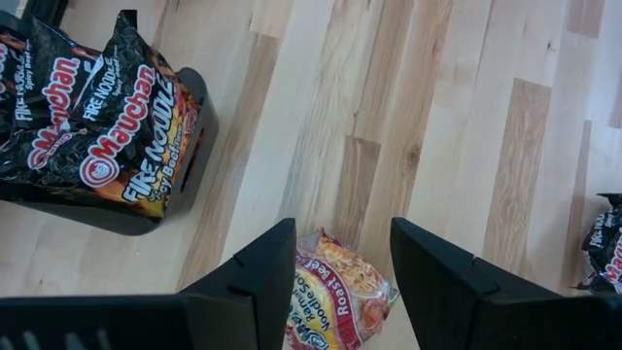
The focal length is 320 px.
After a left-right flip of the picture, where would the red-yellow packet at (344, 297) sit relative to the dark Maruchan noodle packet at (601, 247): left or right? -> Right
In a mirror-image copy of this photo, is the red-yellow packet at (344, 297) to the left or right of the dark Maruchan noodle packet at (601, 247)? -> Right
